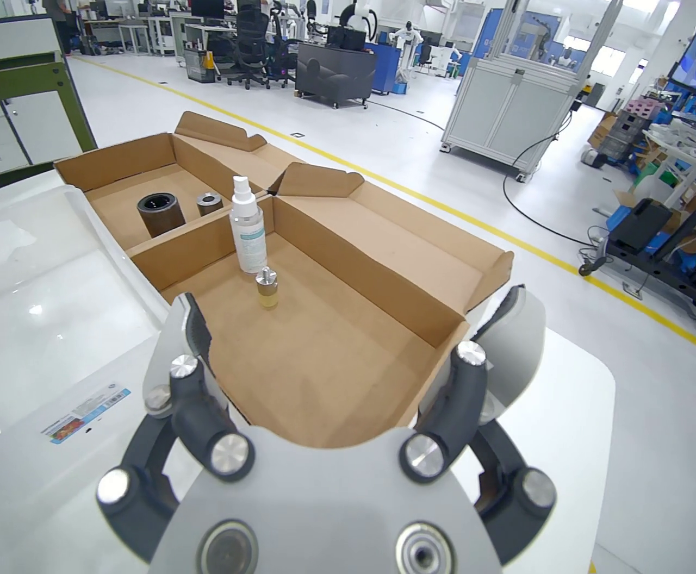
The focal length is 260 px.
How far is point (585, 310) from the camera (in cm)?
132.1
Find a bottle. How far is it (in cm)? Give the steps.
Position in the image: (247, 229)
Opposite edges: (231, 227), (264, 223)
Span in the image = √((264 − 231)² + (227 − 223)²) = 33 px
True span ≈ 3.9 cm
Depth = focal length × true span / span in the image = 260 × 3.9 / 33 = 30.7 cm
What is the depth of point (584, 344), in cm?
115.7
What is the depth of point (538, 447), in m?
0.260
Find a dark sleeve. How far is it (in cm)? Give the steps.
Position in the image: (160, 214)
Opposite edges: (142, 220), (178, 204)
Span in the image = √((178 − 142)² + (220 − 204)²) = 39 px
True span ≈ 5.1 cm
Depth = focal length × true span / span in the image = 260 × 5.1 / 39 = 34.0 cm
